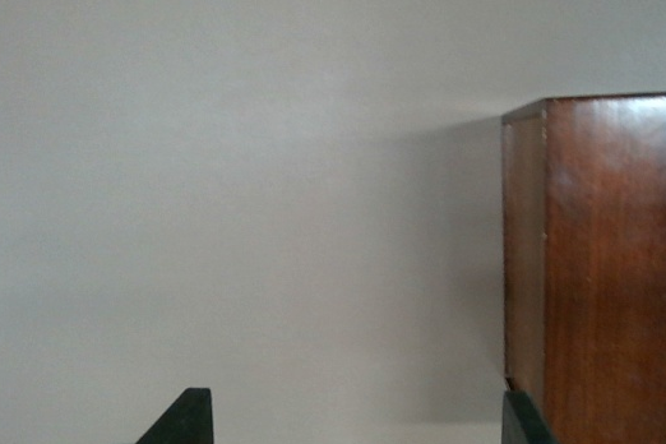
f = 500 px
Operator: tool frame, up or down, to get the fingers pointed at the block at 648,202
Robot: Up
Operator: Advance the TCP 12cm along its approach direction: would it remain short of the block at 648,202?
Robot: Yes
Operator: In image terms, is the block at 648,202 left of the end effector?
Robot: No
